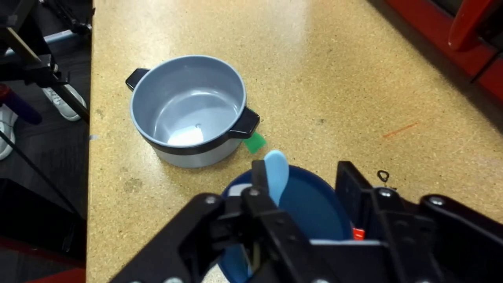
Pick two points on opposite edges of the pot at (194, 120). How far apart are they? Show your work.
True size ≈ 13.2 cm
Edges: (169, 60), (215, 162)
Apparent size = √((215 - 169)² + (162 - 60)²) = 112 px
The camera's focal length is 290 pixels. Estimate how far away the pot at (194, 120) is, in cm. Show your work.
Depth = focal length · true size / apparent size = 290 · 13.2 / 112 = 34.2 cm
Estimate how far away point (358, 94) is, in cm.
37.6
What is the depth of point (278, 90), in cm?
38.3
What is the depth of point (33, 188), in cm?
107.3
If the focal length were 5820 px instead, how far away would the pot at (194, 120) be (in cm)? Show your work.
Depth = focal length · true size / apparent size = 5820 · 13.2 / 112 = 685.9 cm
